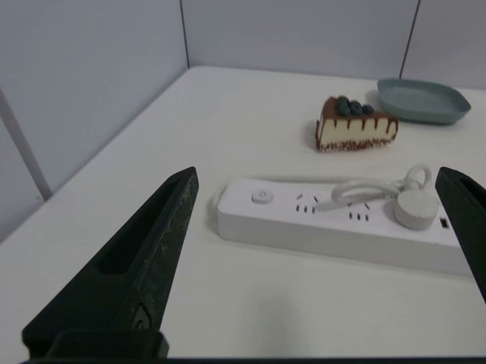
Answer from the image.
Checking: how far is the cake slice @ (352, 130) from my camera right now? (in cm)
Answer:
37.8 cm
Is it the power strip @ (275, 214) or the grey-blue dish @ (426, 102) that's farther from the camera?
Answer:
the grey-blue dish
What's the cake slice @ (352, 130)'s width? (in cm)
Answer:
5.7 cm
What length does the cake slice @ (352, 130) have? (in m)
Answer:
0.096 m
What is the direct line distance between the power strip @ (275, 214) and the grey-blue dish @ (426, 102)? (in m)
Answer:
0.384 m
